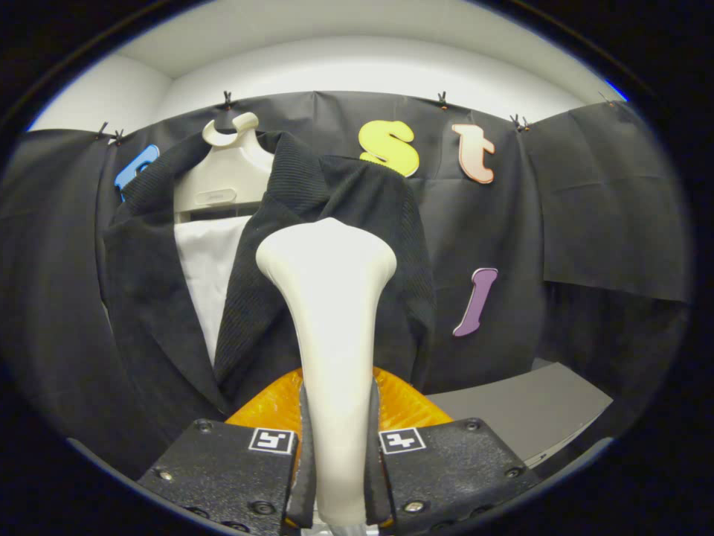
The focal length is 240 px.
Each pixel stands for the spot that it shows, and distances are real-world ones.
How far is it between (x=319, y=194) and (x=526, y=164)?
984mm

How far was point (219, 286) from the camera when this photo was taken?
195mm

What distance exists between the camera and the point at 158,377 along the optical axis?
168mm

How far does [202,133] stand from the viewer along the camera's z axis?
20.2cm

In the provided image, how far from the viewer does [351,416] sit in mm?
91

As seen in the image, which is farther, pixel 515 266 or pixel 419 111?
pixel 515 266

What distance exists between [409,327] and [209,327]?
197 millimetres

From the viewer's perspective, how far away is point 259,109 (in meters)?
0.63

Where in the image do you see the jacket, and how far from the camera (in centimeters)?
(158, 298), 17.3 centimeters

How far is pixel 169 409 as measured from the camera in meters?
0.17

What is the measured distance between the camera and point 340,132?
67.4cm

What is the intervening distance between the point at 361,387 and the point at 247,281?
0.438ft

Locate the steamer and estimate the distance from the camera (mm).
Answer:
[330, 313], 115 mm

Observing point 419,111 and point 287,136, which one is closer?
point 287,136

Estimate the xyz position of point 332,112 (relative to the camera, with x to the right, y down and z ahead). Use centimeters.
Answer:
(-7.3, -62.1, 66.0)

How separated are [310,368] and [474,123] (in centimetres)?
104.4

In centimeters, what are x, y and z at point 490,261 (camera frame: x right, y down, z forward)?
(50.6, -2.9, 80.6)

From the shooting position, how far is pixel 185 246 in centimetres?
19.6

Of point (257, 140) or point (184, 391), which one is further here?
point (257, 140)
